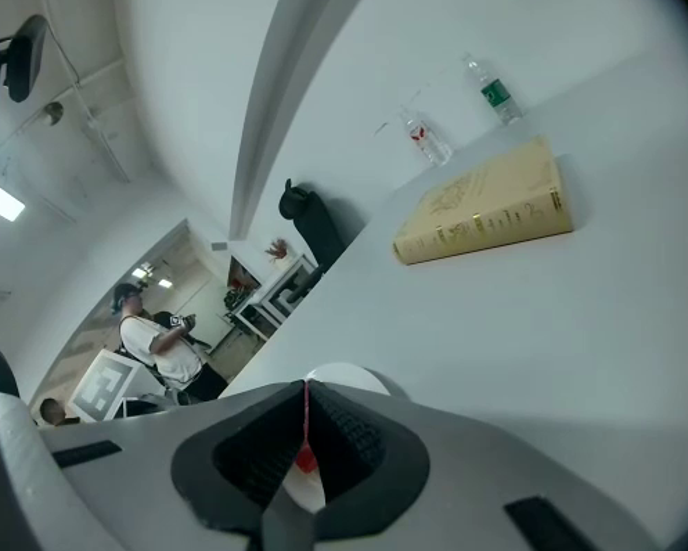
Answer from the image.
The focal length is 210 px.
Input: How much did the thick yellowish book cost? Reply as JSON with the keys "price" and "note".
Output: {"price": null, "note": "The photo can't show what the book cost."}
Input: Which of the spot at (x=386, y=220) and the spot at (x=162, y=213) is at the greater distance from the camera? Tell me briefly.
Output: The spot at (x=162, y=213) is further.
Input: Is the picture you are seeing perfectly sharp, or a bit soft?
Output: A bit soft
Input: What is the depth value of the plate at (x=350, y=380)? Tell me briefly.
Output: The depth is 19.1 centimeters.
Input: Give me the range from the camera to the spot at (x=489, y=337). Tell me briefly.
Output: 14.0 centimeters from the camera.
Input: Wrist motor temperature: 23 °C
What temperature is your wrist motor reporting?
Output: 23 °C
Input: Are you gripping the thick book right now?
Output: No, your gripper isn't touching it
